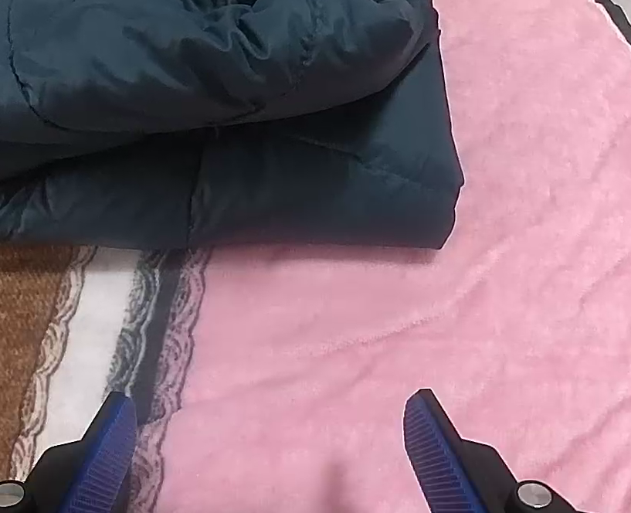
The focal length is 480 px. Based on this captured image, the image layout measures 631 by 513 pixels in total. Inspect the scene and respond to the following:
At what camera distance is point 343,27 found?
14.7cm

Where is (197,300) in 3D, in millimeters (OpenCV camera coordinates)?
(-61, 22, 240)

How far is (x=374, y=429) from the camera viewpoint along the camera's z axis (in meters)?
0.214

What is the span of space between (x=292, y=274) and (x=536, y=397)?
14.5 centimetres

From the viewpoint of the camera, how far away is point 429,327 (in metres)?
0.238

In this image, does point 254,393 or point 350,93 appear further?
point 254,393

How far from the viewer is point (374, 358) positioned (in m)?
0.230

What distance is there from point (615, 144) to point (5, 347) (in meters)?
0.433

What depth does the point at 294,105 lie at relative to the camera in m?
0.173

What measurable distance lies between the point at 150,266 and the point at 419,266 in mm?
145

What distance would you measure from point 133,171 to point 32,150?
51 millimetres

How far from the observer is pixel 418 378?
0.226 m

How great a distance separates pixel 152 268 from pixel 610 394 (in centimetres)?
26.6

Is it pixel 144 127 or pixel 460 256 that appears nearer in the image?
pixel 144 127

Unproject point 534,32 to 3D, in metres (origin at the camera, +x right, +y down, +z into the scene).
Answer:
(0.198, -0.200, 0.361)

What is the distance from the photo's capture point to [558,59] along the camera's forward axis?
0.348 m

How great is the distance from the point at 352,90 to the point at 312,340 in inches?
4.75

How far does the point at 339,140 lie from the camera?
212mm

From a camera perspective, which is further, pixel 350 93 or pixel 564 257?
pixel 564 257

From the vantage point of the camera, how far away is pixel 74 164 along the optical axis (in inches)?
8.23

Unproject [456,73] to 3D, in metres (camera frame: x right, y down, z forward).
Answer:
(0.106, -0.136, 0.326)
